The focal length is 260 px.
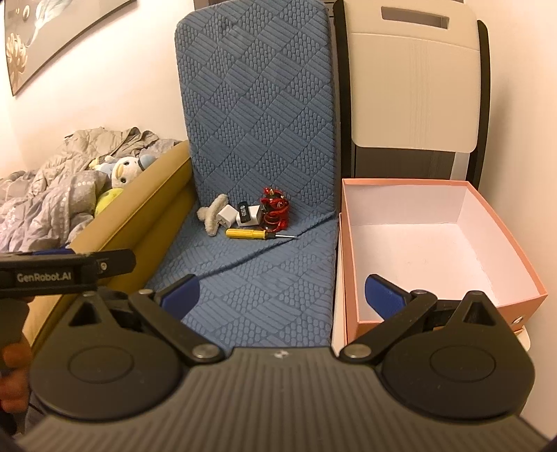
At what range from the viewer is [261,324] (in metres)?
0.376

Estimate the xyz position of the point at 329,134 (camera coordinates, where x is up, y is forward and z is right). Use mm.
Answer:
(157, 498, 97)

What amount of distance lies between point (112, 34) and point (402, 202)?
1308 mm

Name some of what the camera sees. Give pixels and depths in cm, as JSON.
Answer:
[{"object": "white folded chair", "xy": [414, 80], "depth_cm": 39.3}, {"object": "open pink box", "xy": [435, 250], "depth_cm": 45.7}, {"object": "screwdriver", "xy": [254, 233], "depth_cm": 54.6}]

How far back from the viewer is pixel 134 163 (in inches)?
27.22

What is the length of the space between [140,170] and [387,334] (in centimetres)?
78.9

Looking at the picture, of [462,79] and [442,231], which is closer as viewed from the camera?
[462,79]

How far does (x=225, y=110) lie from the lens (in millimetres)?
526

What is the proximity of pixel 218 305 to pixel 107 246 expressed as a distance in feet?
0.702

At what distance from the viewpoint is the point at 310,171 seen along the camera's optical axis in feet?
1.799

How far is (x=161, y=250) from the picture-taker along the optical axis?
51.1 cm

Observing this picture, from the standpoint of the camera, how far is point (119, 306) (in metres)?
0.074

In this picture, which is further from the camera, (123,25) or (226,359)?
(123,25)

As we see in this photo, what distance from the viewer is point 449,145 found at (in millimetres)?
439

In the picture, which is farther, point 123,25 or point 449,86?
point 123,25

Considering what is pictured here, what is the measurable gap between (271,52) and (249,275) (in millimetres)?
440

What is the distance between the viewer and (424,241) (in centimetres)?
48.2

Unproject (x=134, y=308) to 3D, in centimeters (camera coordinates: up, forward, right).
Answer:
(-3.2, 7.1, -4.8)
